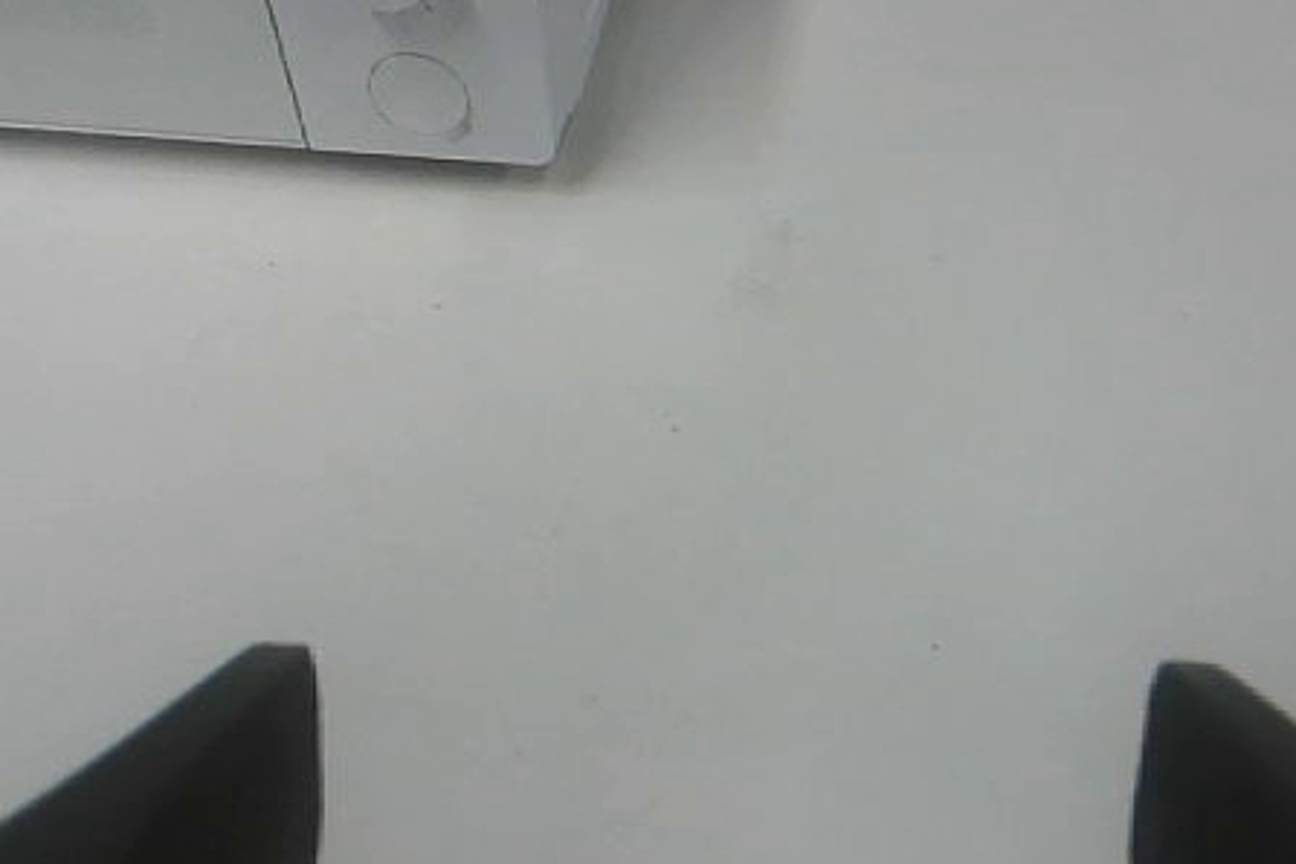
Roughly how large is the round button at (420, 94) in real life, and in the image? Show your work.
True span ≈ 3.6 cm
Edge pixels: (369, 83), (471, 105)
Apparent span = √((471 − 369)² + (105 − 83)²) = 104 px
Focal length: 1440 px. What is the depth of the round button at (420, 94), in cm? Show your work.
Distance from the camera = focal length × true span ÷ apparent span = 1440 × 3.6 ÷ 104 = 49.8 cm
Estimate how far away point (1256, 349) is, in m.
0.49
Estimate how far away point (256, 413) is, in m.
0.47
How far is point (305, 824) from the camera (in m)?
0.11
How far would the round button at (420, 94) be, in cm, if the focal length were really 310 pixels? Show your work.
Distance from the camera = focal length × true span ÷ apparent span = 310 × 3.6 ÷ 104 = 10.7 cm
